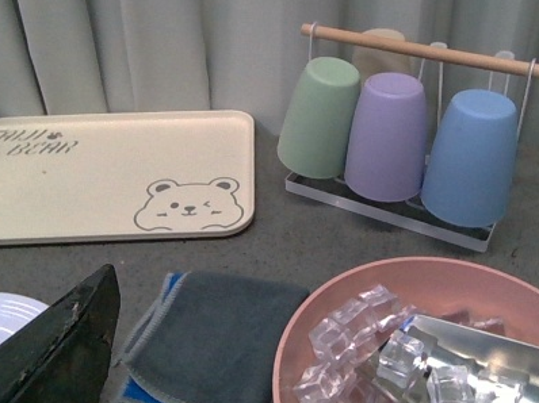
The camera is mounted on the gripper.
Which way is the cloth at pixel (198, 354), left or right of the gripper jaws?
left
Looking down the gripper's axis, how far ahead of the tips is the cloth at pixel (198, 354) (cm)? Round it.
21
